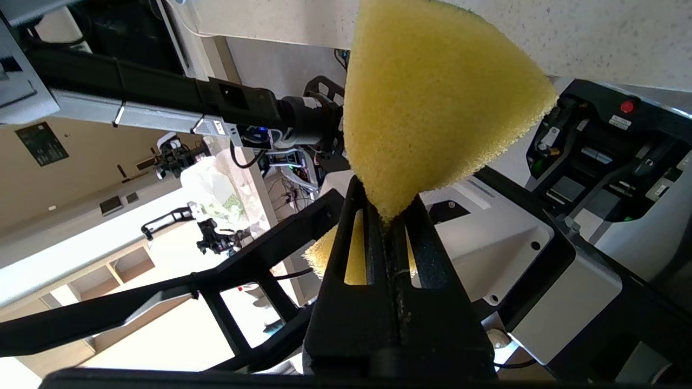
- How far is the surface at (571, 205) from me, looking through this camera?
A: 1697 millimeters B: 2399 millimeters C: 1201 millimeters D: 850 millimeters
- D
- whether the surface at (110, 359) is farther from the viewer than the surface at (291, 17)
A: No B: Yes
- B
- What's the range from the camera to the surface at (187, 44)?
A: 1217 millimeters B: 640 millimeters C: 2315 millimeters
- A
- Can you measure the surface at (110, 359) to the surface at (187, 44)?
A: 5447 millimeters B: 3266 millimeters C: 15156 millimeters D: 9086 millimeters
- B
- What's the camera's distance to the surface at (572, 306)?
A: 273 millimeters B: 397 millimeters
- B
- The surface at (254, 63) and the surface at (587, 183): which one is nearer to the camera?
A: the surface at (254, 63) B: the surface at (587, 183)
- B
